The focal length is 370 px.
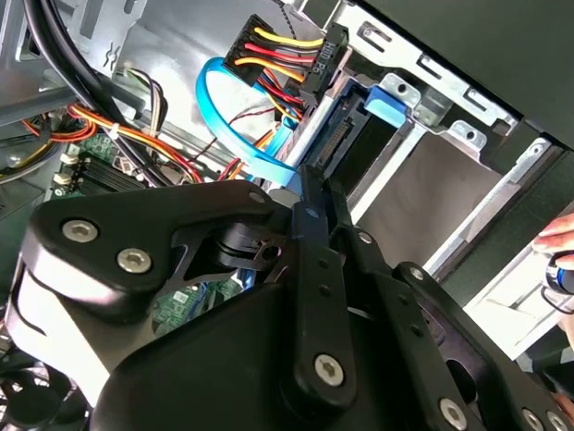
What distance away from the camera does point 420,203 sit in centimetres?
24.2

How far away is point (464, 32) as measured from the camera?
0.120 m

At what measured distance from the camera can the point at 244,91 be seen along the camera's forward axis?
0.296 metres

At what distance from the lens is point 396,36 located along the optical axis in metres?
0.125

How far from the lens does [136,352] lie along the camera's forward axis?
6.2cm

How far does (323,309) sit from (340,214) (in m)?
0.058

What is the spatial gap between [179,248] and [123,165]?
231 millimetres

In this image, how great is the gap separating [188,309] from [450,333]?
1.056 ft

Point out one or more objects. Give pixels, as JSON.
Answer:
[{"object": "blue data cable", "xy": [222, 128]}]

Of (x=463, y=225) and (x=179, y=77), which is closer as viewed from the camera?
(x=463, y=225)

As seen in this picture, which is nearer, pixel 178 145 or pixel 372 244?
pixel 372 244

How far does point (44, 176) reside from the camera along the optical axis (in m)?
0.328

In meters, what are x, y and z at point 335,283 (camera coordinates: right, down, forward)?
(0.012, 0.016, 0.088)

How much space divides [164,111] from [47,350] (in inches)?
8.02

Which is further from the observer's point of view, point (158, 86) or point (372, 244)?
point (158, 86)

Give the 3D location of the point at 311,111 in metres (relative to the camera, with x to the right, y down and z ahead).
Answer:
(0.012, -0.049, 0.171)

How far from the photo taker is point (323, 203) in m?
0.129

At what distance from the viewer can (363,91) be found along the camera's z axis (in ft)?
0.499
